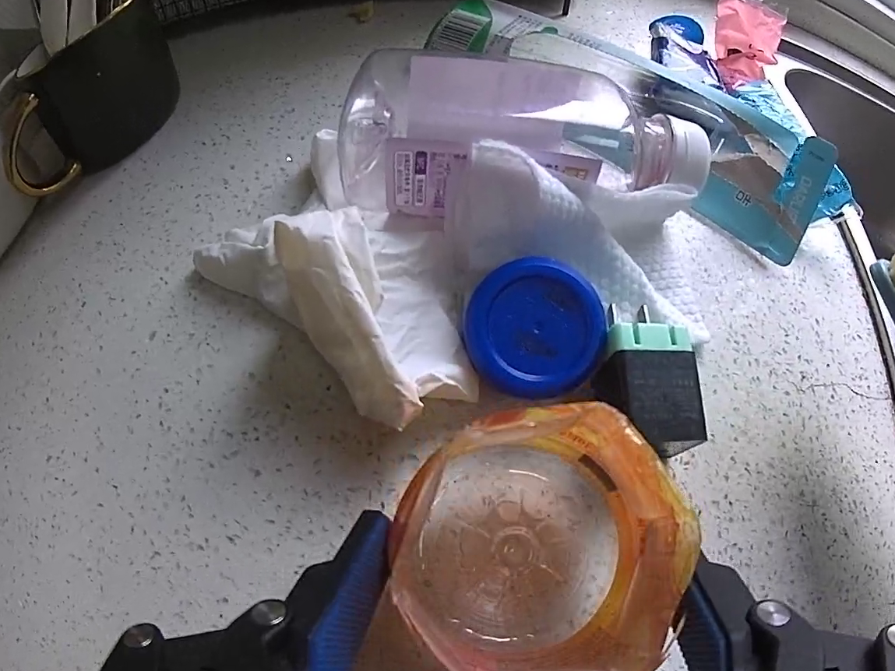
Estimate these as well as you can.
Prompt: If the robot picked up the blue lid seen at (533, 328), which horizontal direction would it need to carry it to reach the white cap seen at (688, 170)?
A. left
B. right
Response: B. right

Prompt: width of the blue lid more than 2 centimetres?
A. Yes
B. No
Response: A. Yes

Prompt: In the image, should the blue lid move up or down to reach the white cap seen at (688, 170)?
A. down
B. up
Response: B. up

